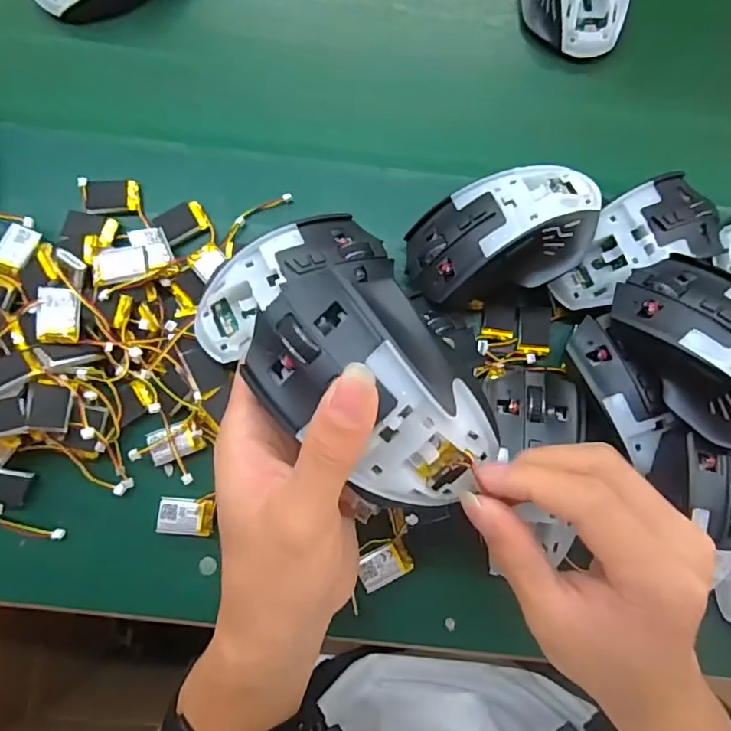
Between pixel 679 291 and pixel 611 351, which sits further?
pixel 611 351

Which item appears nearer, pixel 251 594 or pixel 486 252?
pixel 251 594

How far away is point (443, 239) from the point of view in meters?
0.304

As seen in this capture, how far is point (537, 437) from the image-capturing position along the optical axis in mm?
280

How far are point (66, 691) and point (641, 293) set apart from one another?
902 millimetres

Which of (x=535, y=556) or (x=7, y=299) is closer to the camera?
(x=535, y=556)

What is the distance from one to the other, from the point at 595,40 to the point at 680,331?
237mm

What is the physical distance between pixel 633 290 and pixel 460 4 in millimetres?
256

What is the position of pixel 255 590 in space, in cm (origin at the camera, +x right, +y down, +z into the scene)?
(-4.1, 8.6, 20.6)

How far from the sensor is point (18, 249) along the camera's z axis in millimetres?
355

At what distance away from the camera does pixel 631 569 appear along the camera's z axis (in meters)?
0.179

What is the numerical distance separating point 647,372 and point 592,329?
0.041m

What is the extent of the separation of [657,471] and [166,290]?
12.24 inches

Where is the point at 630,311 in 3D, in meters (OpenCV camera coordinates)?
(0.144, -0.029, 0.278)

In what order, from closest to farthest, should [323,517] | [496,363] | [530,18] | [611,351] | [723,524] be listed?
[323,517] → [723,524] → [611,351] → [496,363] → [530,18]

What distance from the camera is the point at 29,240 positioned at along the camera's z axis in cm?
35.7

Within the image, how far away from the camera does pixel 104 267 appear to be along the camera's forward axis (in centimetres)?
31.8

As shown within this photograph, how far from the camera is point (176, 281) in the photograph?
347mm

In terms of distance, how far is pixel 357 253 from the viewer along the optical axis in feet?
1.016

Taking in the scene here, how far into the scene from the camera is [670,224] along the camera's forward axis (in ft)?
0.971

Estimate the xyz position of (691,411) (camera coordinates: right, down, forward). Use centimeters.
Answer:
(17.0, 2.4, 26.3)

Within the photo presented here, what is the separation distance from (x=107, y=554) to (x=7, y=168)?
0.867 ft

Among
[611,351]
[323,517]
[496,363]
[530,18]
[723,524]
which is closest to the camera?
[323,517]
